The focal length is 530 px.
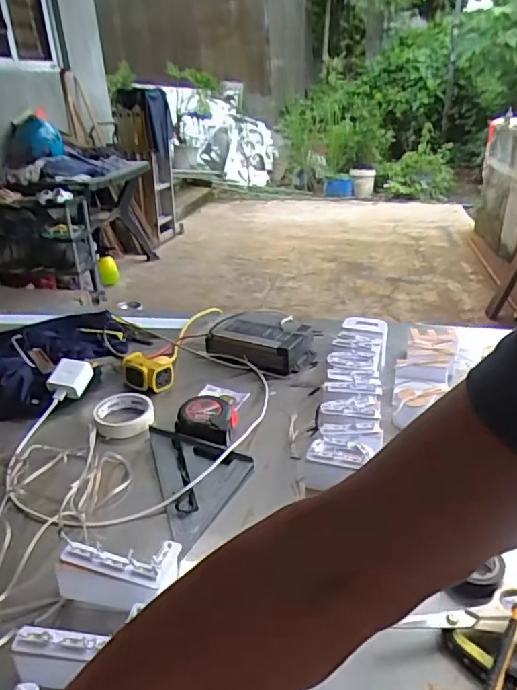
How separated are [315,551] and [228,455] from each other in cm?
49.6

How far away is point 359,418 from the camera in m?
0.756

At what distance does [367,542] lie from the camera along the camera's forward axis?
25.1cm

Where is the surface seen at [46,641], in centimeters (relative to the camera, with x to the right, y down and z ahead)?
(-18.4, 25.7, 46.3)

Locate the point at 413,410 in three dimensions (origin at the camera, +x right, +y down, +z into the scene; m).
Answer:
(0.225, 0.095, 0.776)

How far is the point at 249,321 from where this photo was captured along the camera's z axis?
106.0cm

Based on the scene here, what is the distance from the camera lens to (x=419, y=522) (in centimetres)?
24.7

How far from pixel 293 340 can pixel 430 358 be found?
245 mm

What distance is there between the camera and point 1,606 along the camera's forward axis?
560 mm

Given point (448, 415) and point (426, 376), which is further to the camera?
point (426, 376)

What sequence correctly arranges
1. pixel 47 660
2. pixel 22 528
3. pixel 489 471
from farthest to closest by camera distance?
pixel 22 528
pixel 47 660
pixel 489 471

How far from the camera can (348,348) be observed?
0.954 meters

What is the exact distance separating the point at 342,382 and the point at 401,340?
24.3cm

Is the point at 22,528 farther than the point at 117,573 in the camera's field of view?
Yes

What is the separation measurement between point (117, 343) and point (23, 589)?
545 millimetres

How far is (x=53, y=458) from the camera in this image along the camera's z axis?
2.482 feet

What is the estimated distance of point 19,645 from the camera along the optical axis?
0.464 meters

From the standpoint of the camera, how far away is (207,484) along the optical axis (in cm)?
69.5

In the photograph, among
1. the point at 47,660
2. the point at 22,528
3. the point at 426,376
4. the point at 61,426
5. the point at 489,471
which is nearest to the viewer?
the point at 489,471

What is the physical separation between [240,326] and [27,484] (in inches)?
19.23

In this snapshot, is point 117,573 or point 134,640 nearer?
point 134,640

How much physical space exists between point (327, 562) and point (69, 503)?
510mm

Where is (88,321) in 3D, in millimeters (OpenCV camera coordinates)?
(-355, -48, 1113)
